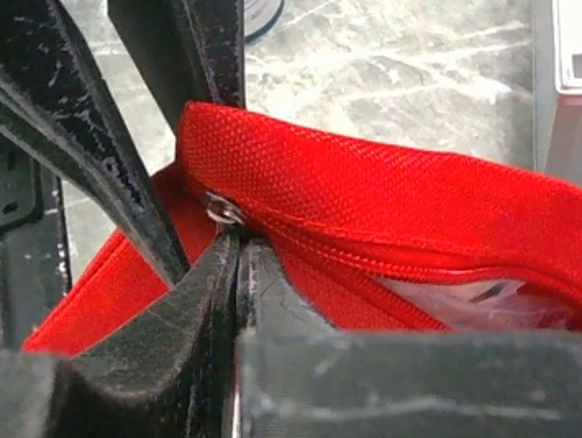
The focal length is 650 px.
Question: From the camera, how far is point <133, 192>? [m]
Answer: Point <133, 192> sits about 0.127m away.

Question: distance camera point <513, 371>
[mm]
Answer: Its depth is about 34mm.

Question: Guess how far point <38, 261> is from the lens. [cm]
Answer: Depth: 38.3cm.

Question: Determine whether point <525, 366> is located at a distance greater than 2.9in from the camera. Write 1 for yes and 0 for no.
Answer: 0

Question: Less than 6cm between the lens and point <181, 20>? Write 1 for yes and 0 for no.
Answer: 0

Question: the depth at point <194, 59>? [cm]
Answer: I'd estimate 12.3cm.

